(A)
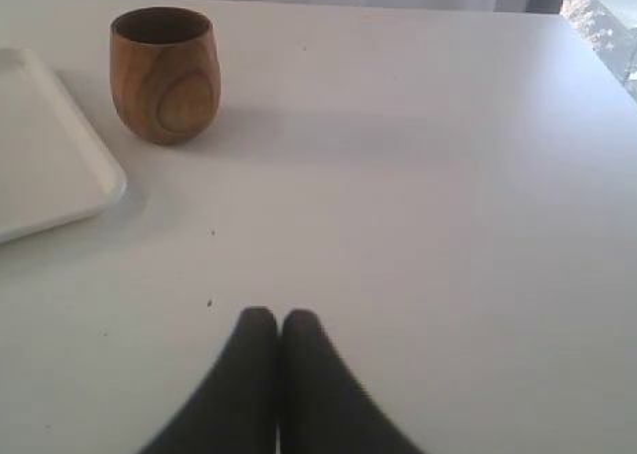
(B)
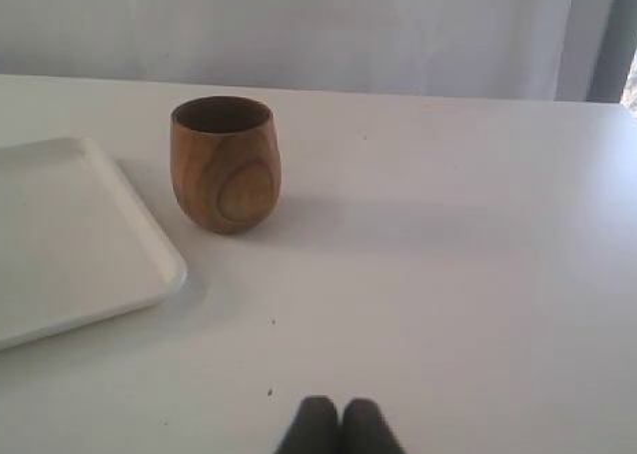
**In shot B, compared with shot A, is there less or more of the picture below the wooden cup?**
Less

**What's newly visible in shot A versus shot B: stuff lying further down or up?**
Down

